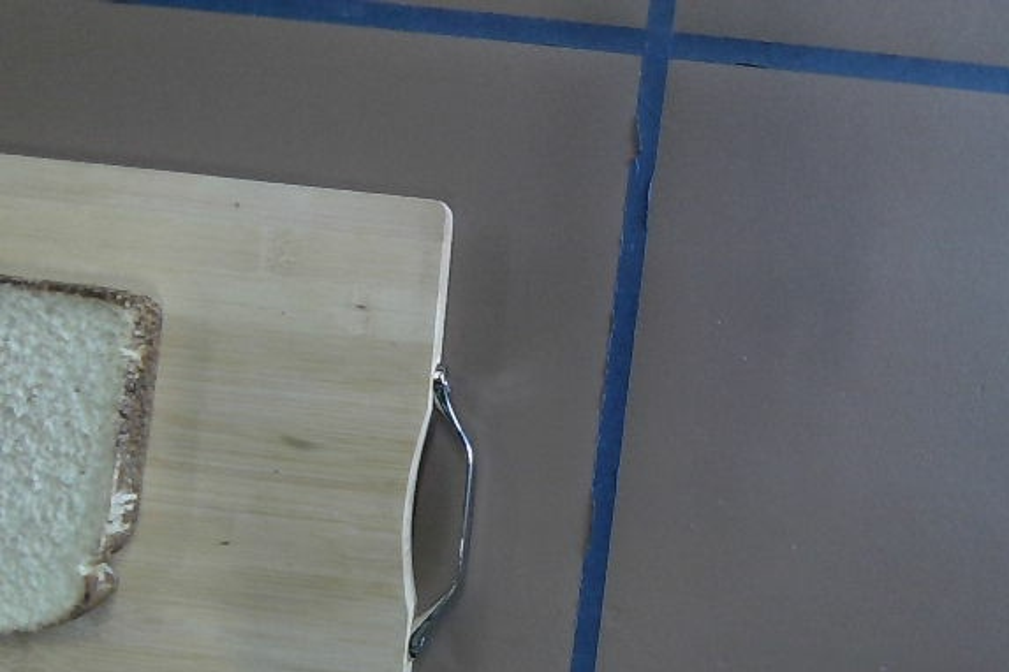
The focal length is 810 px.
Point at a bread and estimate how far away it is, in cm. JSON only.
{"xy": [53, 449], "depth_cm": 31.9}
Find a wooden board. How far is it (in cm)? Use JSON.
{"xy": [284, 352], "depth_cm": 31.9}
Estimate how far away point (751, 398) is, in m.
0.331
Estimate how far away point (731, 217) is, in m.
0.326
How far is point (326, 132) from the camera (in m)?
0.326
